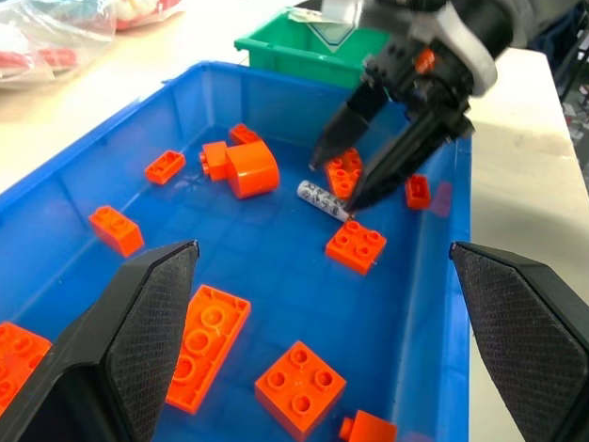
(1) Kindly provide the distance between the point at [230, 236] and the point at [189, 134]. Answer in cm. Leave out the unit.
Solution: 11.9
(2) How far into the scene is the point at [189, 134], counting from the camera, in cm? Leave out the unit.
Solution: 32.1
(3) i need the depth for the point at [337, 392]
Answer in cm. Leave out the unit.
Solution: 16.5
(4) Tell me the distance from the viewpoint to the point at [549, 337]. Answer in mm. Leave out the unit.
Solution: 64
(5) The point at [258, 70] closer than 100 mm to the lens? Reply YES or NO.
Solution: NO
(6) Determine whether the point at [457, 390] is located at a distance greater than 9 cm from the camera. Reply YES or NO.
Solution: YES
